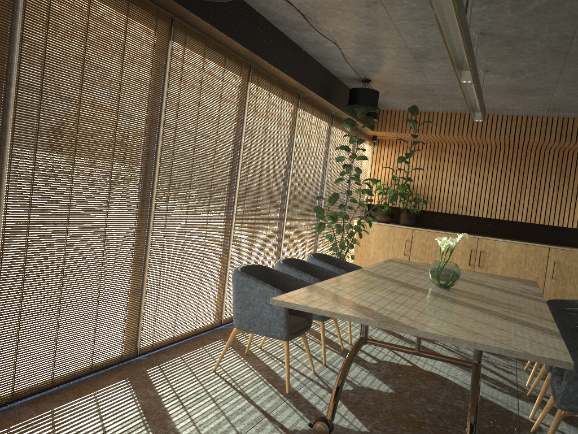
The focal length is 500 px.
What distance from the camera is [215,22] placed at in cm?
456

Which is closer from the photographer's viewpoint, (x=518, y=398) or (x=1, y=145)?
(x=1, y=145)

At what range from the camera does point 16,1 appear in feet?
10.1

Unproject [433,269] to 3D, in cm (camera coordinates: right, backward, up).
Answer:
(137, -477, -50)

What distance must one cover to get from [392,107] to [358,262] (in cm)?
323

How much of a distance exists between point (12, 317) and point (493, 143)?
879 centimetres

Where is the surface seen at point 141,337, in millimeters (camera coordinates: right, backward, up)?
(-1338, -4555, -1091)

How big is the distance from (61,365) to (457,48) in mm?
3809

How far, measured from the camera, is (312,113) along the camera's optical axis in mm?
7585

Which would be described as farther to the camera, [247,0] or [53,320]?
[247,0]

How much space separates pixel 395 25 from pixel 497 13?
1.02 meters

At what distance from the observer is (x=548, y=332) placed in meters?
3.36

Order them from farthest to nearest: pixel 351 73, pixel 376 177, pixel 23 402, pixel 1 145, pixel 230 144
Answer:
pixel 376 177 → pixel 351 73 → pixel 230 144 → pixel 23 402 → pixel 1 145

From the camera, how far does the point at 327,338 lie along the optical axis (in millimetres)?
5948

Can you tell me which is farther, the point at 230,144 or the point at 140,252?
the point at 230,144

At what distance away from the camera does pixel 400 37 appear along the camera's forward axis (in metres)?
5.49

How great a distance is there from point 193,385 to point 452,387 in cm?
245

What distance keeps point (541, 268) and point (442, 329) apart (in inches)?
278

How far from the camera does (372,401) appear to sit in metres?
4.21

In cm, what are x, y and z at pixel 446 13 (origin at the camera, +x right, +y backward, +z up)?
(99, -315, 128)

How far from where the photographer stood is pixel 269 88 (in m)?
6.20

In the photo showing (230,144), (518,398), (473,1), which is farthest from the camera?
(230,144)

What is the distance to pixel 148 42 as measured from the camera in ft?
13.6
